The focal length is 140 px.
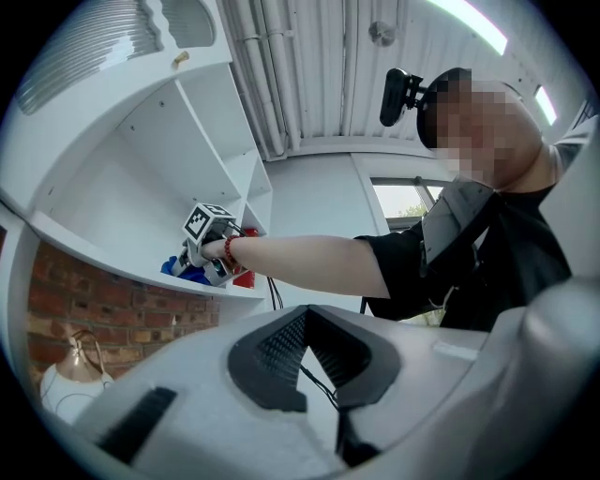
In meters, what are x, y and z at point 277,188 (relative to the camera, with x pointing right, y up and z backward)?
(-0.251, 0.498, -1.358)

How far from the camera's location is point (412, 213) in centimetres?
147.7

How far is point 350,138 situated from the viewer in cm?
144.4

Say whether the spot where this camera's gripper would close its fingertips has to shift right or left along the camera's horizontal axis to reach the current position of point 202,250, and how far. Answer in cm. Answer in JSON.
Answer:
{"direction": "left", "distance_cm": 20.4}

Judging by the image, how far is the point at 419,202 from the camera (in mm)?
1537

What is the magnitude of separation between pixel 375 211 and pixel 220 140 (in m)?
1.192

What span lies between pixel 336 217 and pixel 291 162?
2.974 feet

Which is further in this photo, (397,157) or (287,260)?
(397,157)

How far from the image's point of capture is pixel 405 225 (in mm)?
1360

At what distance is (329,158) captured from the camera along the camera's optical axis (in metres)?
1.501

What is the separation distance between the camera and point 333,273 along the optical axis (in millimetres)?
208

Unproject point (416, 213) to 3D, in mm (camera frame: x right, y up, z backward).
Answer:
(1412, 316, -1473)

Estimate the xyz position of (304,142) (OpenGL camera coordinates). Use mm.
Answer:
(13, 1127, -1463)

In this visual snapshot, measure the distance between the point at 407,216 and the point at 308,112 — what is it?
1.640 meters

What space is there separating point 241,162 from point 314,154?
126.7cm

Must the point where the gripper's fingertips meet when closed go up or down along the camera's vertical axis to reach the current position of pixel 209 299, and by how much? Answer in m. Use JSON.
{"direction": "down", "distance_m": 0.262}

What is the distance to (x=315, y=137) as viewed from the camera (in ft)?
4.904

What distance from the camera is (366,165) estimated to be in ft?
5.065

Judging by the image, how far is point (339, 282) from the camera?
0.687ft

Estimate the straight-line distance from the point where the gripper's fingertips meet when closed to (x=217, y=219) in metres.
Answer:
0.242

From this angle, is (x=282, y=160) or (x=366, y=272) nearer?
(x=366, y=272)

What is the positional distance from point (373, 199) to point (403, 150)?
3.208 ft

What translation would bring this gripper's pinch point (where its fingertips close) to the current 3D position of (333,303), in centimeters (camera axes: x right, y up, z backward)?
(18.6, -36.3, -74.3)

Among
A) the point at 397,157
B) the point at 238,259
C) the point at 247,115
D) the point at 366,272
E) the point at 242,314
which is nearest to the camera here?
the point at 366,272

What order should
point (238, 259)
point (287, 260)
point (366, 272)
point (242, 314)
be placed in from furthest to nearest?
1. point (242, 314)
2. point (238, 259)
3. point (287, 260)
4. point (366, 272)

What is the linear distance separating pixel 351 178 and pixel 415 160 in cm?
106.0

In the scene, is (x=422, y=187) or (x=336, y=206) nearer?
(x=336, y=206)
